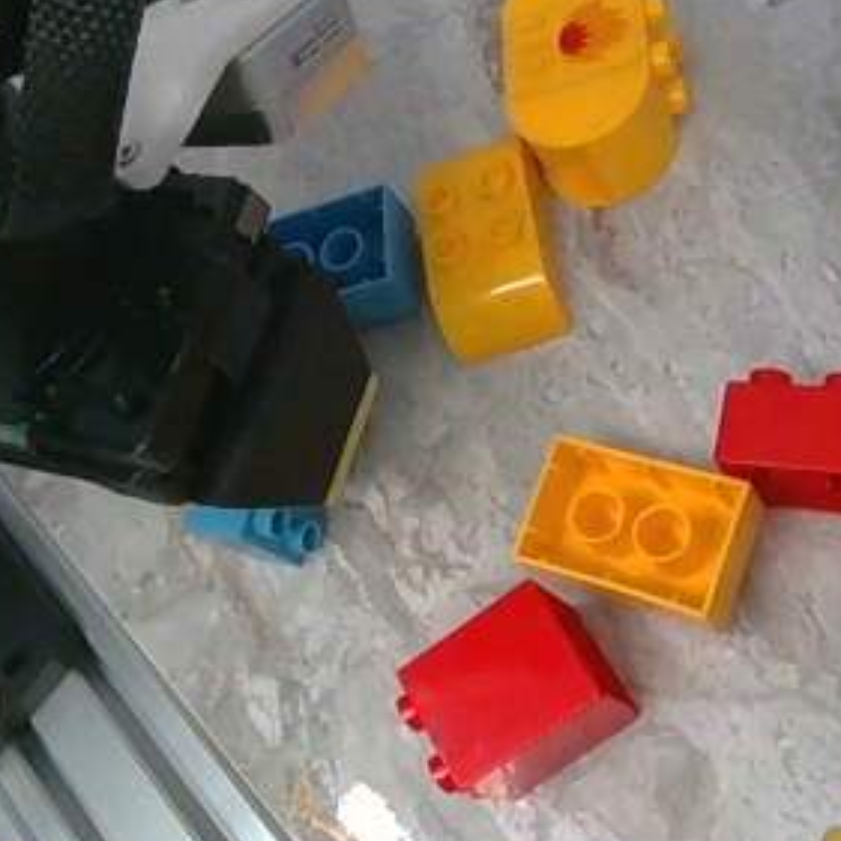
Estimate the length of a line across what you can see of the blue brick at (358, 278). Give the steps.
Physical size ≈ 3.7 cm
Edges: (334, 203), (373, 325)
Apparent size = √((373 − 334)² + (325 − 203)²) = 128 px
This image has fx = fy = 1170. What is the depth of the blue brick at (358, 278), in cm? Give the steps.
Distance = focal length × physical size ÷ apparent size = 1170 × 3.7 ÷ 128 = 33.8 cm
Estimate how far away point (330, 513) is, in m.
0.33
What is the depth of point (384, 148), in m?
0.36
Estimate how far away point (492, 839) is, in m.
0.28
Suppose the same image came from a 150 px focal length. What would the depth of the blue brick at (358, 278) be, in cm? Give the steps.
Distance = focal length × physical size ÷ apparent size = 150 × 3.7 ÷ 128 = 4.3 cm
